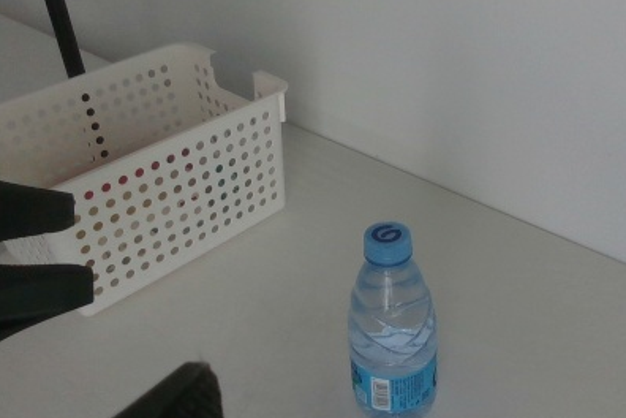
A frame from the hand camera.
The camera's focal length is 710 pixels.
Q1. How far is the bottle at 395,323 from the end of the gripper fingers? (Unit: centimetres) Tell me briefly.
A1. The distance from the fingertips to the bottle at 395,323 is 35.3 centimetres.

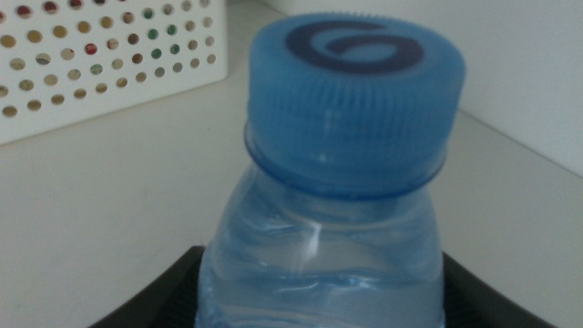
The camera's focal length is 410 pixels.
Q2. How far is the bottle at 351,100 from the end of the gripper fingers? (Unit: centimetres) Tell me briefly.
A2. The distance from the fingertips to the bottle at 351,100 is 26.8 centimetres.

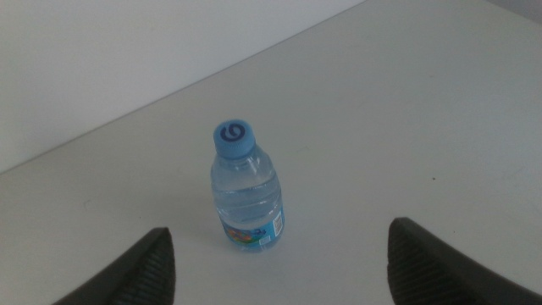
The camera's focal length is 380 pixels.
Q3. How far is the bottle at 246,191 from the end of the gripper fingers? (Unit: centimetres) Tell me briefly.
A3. The distance from the fingertips to the bottle at 246,191 is 20.9 centimetres.

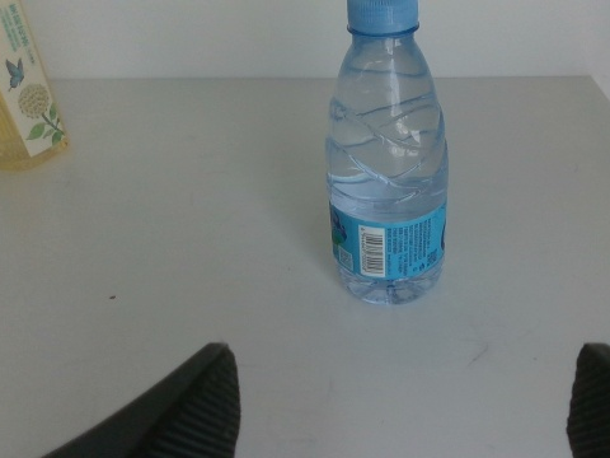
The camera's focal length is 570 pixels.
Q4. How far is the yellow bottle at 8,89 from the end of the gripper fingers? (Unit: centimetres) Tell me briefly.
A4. The distance from the fingertips to the yellow bottle at 8,89 is 44.3 centimetres.

